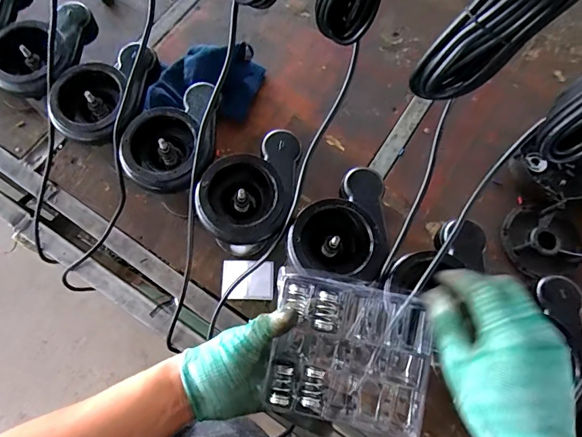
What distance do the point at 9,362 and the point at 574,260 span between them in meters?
1.56

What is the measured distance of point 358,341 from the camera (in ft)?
1.32

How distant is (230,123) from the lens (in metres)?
0.73

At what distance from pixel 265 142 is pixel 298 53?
36.8 centimetres

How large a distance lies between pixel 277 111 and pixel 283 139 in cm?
23.4

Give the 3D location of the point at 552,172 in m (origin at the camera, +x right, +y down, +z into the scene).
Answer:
(0.473, -0.084, 0.744)

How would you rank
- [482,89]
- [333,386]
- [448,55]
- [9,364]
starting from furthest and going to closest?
1. [9,364]
2. [482,89]
3. [333,386]
4. [448,55]

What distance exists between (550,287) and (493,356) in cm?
25.5

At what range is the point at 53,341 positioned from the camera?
128.2 cm

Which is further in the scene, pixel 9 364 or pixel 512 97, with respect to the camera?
pixel 9 364

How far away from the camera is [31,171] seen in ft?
2.22

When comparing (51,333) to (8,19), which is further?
(51,333)

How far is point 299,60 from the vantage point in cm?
79.9

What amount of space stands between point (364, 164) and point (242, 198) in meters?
0.31

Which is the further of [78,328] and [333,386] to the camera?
[78,328]

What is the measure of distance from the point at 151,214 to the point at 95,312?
0.86m

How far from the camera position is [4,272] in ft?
4.06

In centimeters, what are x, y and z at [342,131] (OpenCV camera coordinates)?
(9.5, -16.2, 73.9)

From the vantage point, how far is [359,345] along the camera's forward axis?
405 mm

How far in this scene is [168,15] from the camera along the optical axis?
804mm

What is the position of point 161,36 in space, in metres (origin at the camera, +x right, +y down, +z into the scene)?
(-0.267, -0.376, 0.790)

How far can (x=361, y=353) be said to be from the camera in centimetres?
40.8

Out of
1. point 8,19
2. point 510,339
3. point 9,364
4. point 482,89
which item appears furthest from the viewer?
point 9,364
